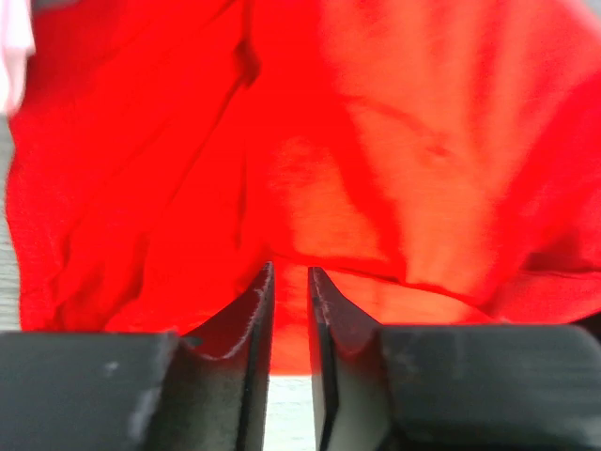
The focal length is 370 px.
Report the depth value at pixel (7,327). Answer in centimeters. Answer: About 14.2 cm
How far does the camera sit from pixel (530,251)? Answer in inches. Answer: About 9.4 in
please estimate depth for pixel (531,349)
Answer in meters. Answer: About 0.033 m
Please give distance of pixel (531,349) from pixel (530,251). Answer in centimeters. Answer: About 24.3 cm
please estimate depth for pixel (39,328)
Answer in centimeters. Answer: About 14.6 cm
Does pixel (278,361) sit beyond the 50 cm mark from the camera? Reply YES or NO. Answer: NO
